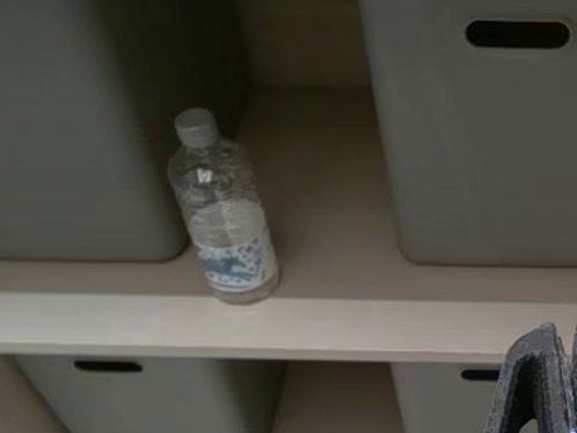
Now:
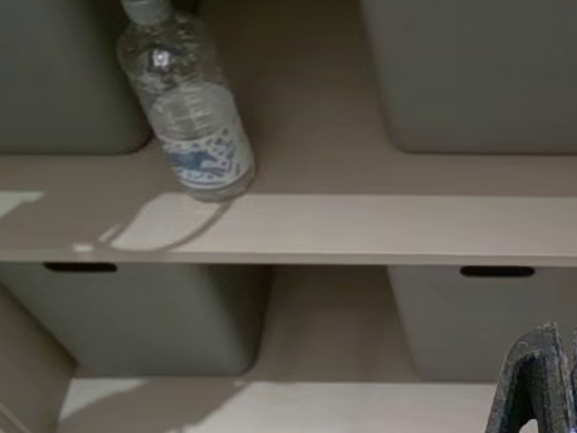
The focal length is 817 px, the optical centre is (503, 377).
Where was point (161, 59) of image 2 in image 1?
[205, 177]
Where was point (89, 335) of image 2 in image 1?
out of view
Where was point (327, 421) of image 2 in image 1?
out of view
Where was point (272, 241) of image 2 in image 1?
[291, 338]
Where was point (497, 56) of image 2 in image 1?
[498, 178]
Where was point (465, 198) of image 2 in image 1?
[468, 303]
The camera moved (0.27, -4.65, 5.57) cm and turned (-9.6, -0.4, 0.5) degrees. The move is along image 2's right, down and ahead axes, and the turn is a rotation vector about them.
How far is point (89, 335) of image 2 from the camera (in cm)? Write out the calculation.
In image 1: out of view, so can't triangulate
Depth ≈ 100.6 cm
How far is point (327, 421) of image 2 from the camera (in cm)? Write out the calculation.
In image 1: out of view, so can't triangulate
Depth ≈ 108.2 cm
